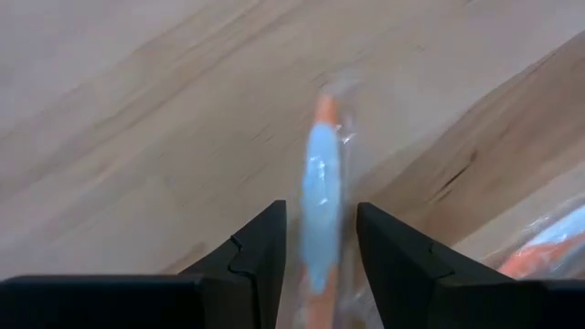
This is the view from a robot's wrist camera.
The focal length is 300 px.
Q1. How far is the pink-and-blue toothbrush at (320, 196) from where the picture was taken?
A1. ~4.5 inches.

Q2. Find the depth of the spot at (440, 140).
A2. ~4.6 inches.

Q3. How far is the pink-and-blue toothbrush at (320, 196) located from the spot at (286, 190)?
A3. ~0.5 inches.

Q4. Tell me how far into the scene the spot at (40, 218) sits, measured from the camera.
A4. ~4.5 inches.

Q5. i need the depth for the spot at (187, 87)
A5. ~4.5 inches.

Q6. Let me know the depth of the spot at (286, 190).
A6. ~4.6 inches.

